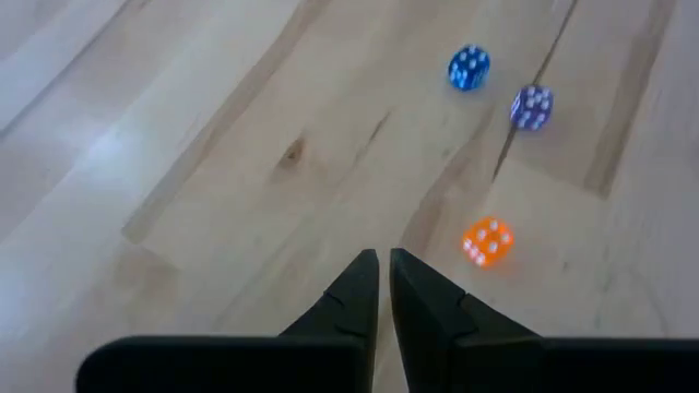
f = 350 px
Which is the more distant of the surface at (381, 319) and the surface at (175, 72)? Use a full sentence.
Of the surface at (381, 319) and the surface at (175, 72), the one sitting further away is the surface at (175, 72).
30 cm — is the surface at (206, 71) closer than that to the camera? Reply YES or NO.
YES
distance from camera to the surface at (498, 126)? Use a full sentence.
The z-distance from the camera to the surface at (498, 126) is 16.0 cm.
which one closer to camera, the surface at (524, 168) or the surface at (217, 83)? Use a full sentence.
Of the surface at (524, 168) and the surface at (217, 83), the camera is closer to the surface at (524, 168).
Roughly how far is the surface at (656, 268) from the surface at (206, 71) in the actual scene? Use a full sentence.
The actual distance between the surface at (656, 268) and the surface at (206, 71) is close to 21.8 cm.
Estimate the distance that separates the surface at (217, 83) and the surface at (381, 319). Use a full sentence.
The surface at (381, 319) lies at a distance from the surface at (217, 83) of about 13.9 cm.
